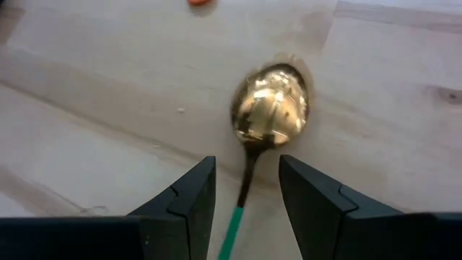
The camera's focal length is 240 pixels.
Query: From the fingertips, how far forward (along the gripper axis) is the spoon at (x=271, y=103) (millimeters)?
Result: 23
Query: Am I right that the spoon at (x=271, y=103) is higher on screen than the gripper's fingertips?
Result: yes
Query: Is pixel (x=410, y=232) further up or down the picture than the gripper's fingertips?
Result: down
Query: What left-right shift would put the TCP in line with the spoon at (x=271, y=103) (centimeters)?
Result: right: 1
